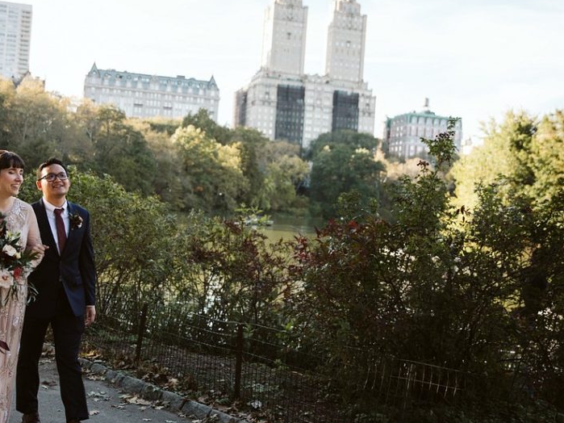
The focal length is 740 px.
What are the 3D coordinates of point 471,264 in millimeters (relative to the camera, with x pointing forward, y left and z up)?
(7186, -1807, -504)

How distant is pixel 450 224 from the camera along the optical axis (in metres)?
7.60

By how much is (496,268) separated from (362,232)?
1307 mm

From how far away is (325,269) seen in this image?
7.48m

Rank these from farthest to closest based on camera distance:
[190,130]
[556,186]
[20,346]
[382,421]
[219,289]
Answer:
[190,130] > [556,186] > [219,289] > [382,421] > [20,346]

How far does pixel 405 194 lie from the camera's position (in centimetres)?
773

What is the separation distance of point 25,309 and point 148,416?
1761 millimetres

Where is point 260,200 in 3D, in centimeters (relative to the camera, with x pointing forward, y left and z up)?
(6967, 206, 103)

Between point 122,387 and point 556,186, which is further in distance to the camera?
point 556,186

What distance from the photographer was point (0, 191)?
5.26 m

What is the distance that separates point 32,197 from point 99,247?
257cm

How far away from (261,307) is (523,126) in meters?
17.0

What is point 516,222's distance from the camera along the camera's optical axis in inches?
289

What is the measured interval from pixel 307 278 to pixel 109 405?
7.65ft

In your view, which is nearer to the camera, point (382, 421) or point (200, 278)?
point (382, 421)

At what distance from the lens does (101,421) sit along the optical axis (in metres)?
6.27

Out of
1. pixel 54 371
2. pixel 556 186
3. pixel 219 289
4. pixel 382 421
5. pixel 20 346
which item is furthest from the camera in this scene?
pixel 556 186

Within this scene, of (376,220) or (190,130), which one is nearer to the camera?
(376,220)

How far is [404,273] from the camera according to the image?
7.19 m

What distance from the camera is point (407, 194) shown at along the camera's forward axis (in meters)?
7.72

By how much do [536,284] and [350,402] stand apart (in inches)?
87.3

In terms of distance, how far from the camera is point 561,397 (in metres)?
7.98

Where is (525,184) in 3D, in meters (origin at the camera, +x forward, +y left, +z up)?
(23.26, -7.50, 0.84)
